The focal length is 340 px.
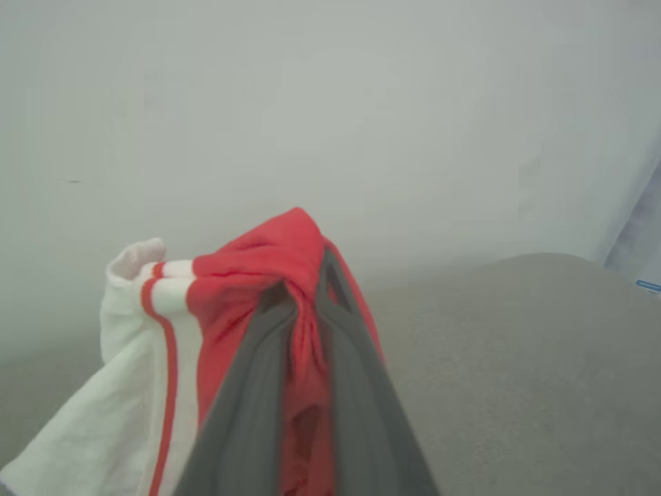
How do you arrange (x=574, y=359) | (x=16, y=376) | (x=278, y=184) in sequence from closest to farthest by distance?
(x=16, y=376), (x=574, y=359), (x=278, y=184)

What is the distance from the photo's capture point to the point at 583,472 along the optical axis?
0.30 metres

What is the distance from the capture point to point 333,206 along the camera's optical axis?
0.57 metres

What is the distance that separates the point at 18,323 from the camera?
1.502 feet

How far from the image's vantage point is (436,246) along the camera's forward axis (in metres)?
0.73

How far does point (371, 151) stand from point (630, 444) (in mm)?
472

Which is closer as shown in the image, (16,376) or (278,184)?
(16,376)

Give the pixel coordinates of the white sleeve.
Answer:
(133, 331)

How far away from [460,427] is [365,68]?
461mm

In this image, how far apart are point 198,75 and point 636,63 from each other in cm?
90.0

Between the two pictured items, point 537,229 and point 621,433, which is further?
point 537,229

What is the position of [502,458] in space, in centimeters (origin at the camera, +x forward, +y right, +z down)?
(30.0, 15.1, 18.5)

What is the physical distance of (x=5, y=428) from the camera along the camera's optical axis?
0.916 feet

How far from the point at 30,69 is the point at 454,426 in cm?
56.6

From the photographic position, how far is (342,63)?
0.46 metres

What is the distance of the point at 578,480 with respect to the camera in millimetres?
290

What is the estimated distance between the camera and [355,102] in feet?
1.63

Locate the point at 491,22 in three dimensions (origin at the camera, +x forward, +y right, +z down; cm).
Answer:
(52.4, 25.7, -36.0)
